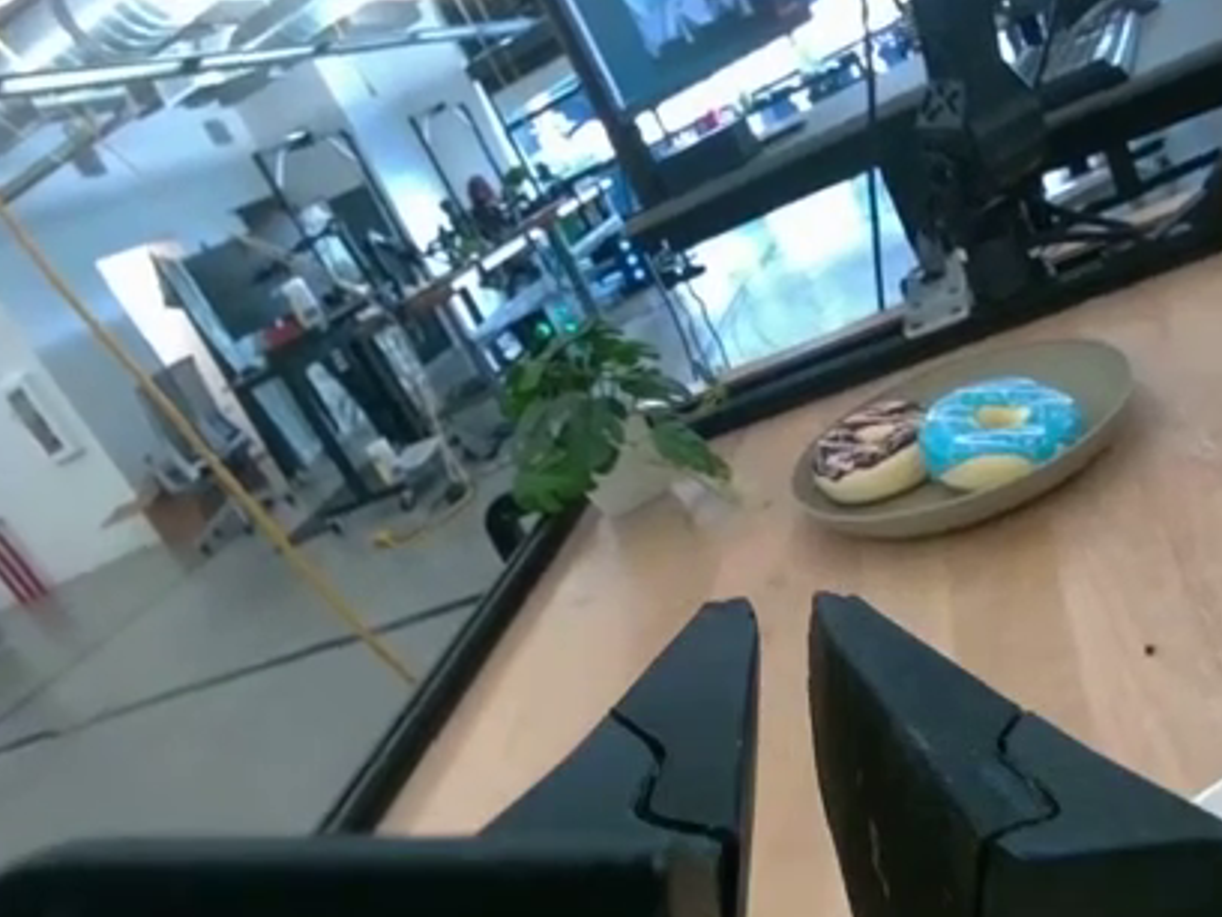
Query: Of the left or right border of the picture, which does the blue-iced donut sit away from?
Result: left
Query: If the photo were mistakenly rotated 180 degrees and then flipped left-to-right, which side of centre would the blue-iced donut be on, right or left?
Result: right
